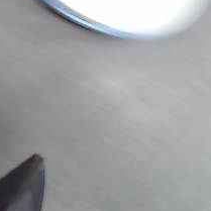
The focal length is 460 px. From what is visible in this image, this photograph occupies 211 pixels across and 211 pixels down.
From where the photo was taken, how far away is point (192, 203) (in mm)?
410

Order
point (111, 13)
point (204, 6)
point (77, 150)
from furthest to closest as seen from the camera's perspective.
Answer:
point (204, 6)
point (111, 13)
point (77, 150)

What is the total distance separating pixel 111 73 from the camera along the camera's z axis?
0.423 meters

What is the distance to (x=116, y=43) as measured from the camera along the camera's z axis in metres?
0.435

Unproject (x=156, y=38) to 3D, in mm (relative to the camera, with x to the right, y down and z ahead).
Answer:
(51, -67, 453)

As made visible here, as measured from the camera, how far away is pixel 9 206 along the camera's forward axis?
10.0 cm

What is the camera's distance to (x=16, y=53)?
0.397 metres

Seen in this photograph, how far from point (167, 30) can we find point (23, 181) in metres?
0.373

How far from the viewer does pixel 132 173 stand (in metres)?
0.400

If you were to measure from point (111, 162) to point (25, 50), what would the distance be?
12.1 cm

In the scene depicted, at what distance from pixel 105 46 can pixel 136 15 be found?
52 mm

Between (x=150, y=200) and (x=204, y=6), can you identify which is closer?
(x=150, y=200)

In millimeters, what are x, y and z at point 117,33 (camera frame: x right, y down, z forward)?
(11, -68, 434)

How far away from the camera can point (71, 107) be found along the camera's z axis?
400mm

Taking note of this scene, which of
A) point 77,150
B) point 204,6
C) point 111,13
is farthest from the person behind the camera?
point 204,6

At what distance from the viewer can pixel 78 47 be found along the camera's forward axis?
0.419 meters

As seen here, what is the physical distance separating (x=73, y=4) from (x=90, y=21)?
0.023 meters

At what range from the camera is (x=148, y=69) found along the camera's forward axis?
0.438 metres

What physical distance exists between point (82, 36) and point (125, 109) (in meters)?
0.079

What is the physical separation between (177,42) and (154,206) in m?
0.164

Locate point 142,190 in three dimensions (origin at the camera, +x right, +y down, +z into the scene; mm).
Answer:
(32, 72, 398)
